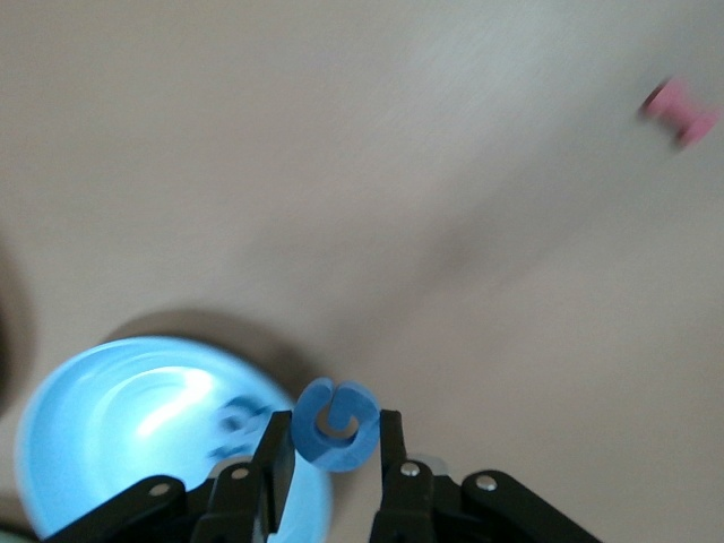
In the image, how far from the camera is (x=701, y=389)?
250mm

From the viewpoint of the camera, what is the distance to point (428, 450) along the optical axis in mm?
273

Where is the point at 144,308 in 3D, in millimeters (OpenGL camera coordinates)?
(-136, -22, -268)

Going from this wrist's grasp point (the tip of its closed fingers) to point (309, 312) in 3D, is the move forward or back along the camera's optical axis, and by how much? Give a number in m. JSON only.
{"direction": "forward", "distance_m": 0.096}

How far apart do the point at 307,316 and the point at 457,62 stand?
161 millimetres

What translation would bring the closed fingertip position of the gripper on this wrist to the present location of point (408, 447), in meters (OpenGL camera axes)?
(0.039, -0.049, -0.109)

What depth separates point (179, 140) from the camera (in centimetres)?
24.5

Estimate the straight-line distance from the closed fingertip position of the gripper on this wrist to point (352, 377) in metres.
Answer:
0.103

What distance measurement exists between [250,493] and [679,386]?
0.256m

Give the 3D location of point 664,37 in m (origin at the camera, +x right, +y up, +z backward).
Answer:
(0.149, 0.117, -0.215)

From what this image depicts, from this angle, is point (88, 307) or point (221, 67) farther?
point (88, 307)

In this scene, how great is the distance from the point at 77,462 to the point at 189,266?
16.0 centimetres

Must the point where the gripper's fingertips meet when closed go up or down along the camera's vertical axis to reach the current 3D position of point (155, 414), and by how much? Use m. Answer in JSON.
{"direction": "down", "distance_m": 0.030}

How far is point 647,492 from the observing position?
26.7 centimetres

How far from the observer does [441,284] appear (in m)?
0.250

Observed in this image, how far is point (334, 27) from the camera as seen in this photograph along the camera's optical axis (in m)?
0.226

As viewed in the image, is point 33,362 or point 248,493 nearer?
point 248,493

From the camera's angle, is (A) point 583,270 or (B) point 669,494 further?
(B) point 669,494

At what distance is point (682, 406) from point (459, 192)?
0.182 metres

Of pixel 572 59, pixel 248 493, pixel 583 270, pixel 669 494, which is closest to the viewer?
pixel 248 493

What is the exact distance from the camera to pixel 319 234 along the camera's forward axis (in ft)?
0.819

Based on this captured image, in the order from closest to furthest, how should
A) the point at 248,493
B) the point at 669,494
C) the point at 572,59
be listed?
the point at 248,493 → the point at 572,59 → the point at 669,494

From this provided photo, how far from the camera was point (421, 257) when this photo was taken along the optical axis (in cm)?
24.7

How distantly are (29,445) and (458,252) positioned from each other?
11.81 inches

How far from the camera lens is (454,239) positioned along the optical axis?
0.244 metres

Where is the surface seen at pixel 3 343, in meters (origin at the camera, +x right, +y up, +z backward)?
(-0.234, -0.046, -0.282)

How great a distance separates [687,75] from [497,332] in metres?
0.162
